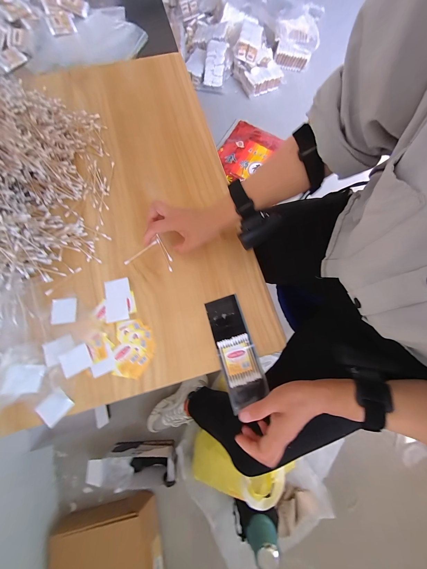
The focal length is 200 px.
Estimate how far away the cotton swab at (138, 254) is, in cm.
37.9
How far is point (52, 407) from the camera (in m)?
0.306
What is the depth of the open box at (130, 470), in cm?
68.1
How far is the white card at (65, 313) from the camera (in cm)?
34.9
